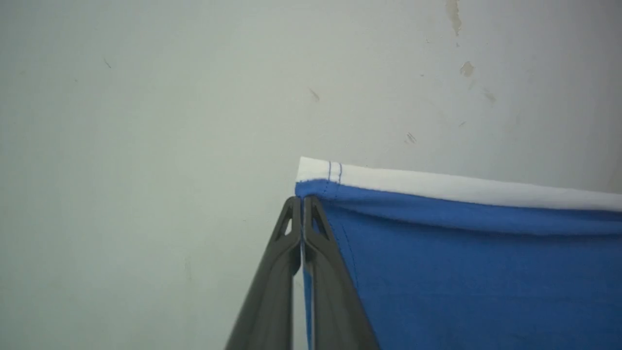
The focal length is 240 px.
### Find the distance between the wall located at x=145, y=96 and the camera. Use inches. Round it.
9

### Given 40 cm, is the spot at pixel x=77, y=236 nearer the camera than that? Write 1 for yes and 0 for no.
1

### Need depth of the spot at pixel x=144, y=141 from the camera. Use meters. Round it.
0.25

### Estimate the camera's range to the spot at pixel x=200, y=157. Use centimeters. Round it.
27

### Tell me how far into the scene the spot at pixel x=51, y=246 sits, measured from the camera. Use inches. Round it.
10

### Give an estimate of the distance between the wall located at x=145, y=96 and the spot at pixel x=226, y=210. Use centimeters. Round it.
14

